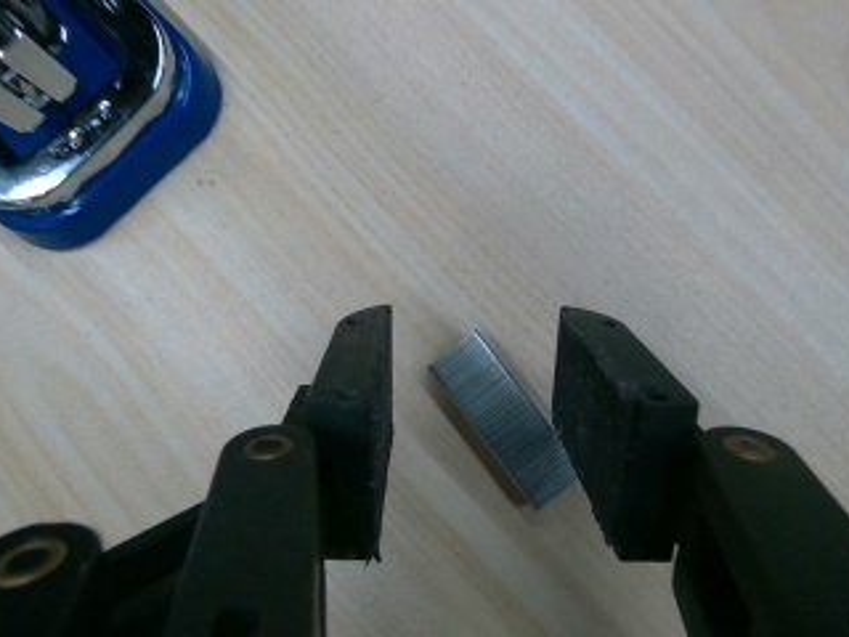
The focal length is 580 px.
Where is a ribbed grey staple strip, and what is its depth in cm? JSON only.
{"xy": [500, 410], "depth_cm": 11.5}
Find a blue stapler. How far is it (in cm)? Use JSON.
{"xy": [54, 94], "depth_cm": 10.3}
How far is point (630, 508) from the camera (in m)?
0.072
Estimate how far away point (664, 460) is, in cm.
7.0
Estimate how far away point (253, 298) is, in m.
0.127
